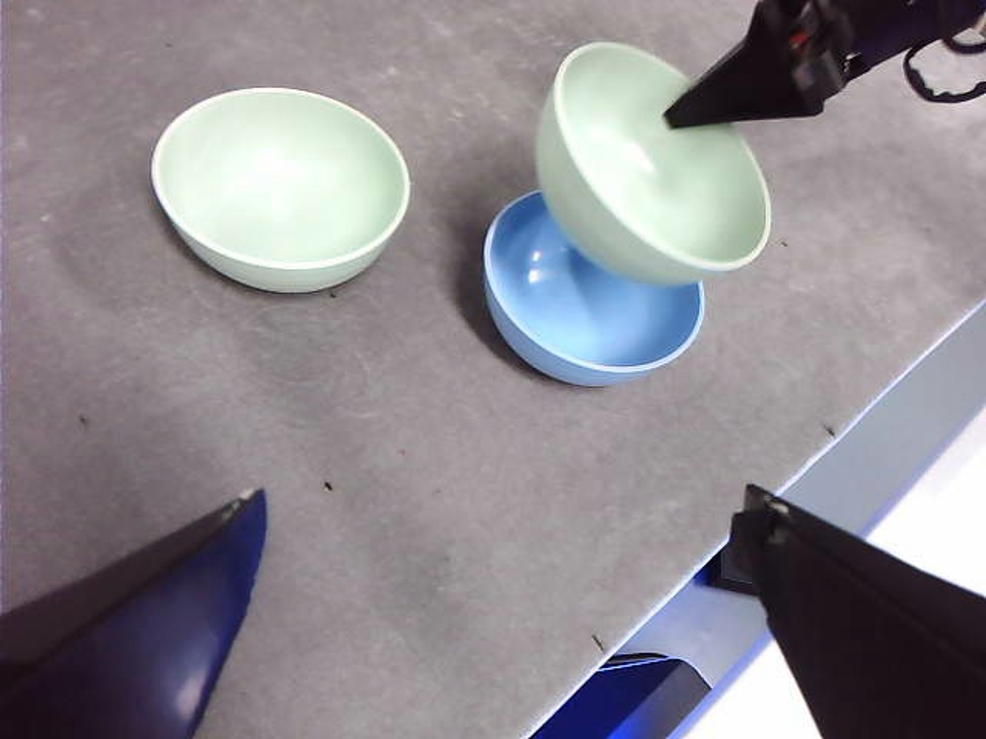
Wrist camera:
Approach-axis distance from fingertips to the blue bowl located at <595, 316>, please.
~0.323 metres
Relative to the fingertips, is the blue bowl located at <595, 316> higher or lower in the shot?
higher
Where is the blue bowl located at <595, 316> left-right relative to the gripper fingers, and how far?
0.059 metres to the right
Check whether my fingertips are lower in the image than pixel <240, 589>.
no
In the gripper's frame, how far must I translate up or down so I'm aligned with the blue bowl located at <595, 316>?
0.054 metres down
